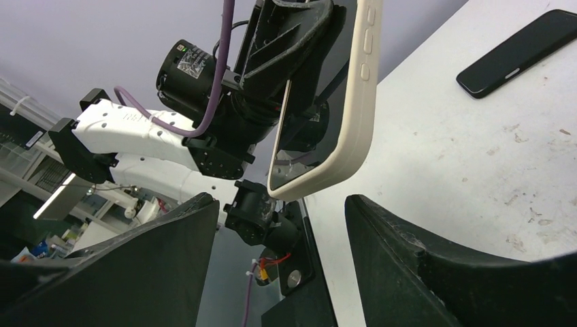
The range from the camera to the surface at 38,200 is 2804 millimeters.
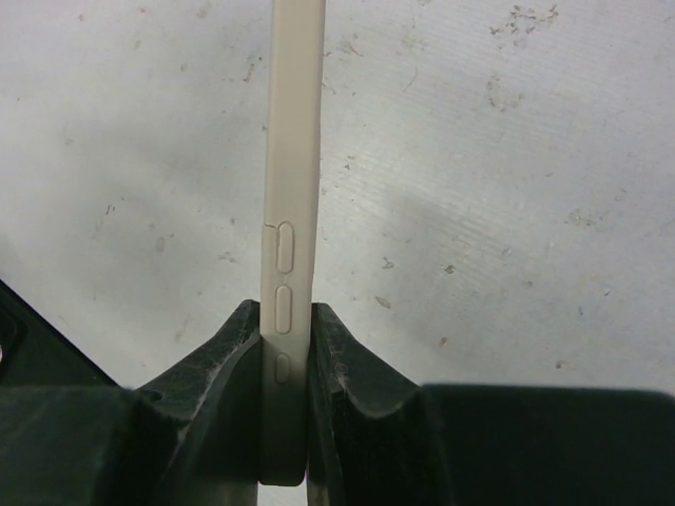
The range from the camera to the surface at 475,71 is 295 millimeters.
